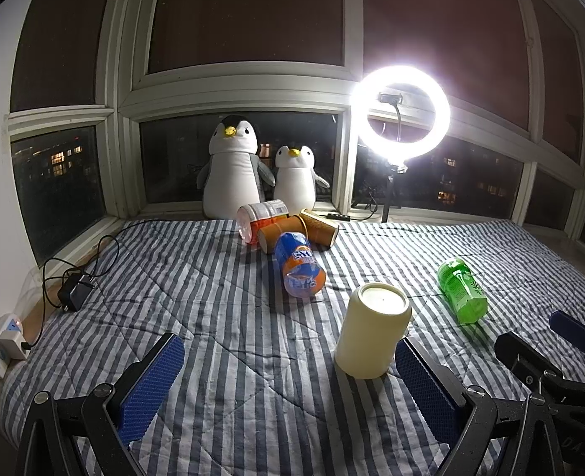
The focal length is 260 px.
(1) At what distance from the camera does pixel (133,277) appear? Answer in a sentence.
Solution: From the look of it, pixel (133,277) is 42.1 cm from the camera.
(2) What's the as-the-crow-flies distance from pixel (133,277) to pixel (292,426)? Tell me briefly.
Solution: As the crow flies, pixel (133,277) to pixel (292,426) is 39.0 cm.
(3) Compute the depth of pixel (289,441) in camera coordinates. Tell me briefly.
Solution: From the lens, pixel (289,441) is about 19.0 cm away.
(4) How far is pixel (274,107) from me, looking through this camera? Answer in a sentence.
Solution: From the viewpoint of this photo, pixel (274,107) is 67.9 cm away.
(5) Find the distance between pixel (369,289) and the camera. Answer in a sentence.
Solution: In this image, the depth of pixel (369,289) is roughly 27.2 cm.
(6) closer to camera: pixel (210,239) or pixel (457,180)? Answer in a sentence.
Solution: Between pixel (210,239) and pixel (457,180), the one more in the foreground is pixel (210,239).
(7) Is pixel (292,426) less than 40 cm from the camera?
Solution: Yes
(8) Checking: how far is pixel (274,107) from pixel (369,289)? Tell me briefly.
Solution: Between pixel (274,107) and pixel (369,289), the distance is 61.1 cm.
